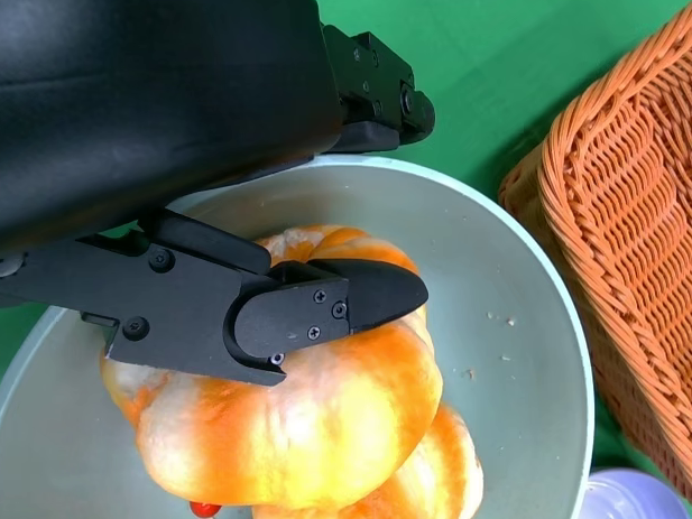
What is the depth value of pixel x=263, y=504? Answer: 12.7 centimetres
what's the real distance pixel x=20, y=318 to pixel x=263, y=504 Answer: 14.2 centimetres
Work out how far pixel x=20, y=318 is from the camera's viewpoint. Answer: 19.1 centimetres
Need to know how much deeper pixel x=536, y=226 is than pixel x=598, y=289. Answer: 3.8 centimetres
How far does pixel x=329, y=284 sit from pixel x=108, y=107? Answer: 6.9 centimetres
